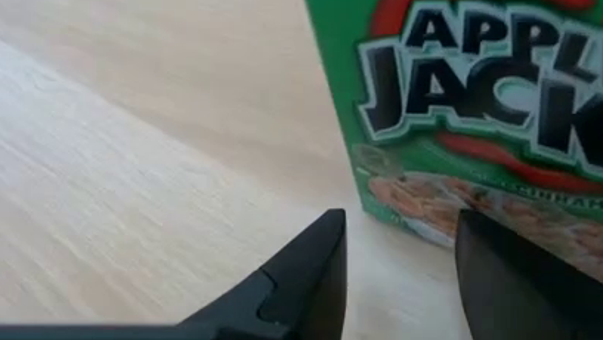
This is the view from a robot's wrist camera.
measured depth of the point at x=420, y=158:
96mm.
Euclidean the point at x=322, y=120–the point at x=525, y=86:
104mm.
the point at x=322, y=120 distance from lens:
164mm.
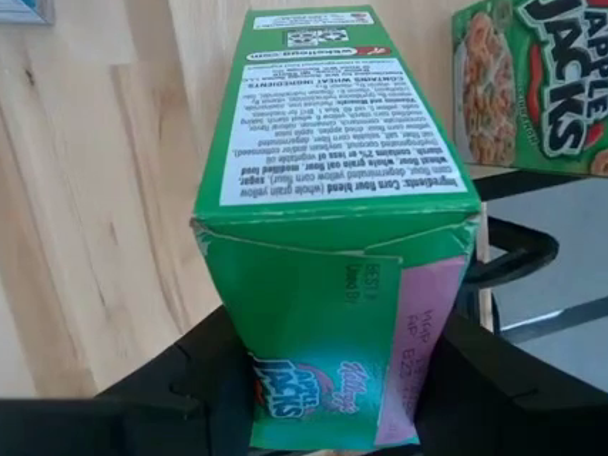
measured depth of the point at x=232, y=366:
72mm.
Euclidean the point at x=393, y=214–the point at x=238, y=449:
50mm.
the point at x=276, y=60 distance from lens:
105mm.
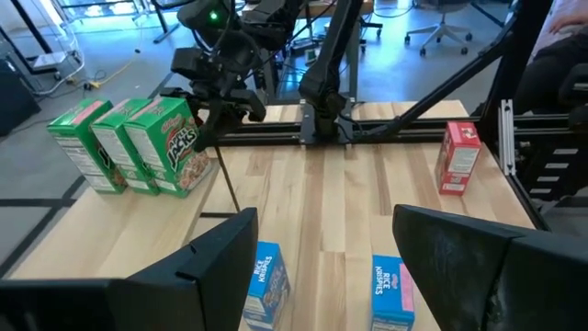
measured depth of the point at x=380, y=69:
2925mm.
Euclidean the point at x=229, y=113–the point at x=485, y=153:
563mm.
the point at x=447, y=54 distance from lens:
3061mm.
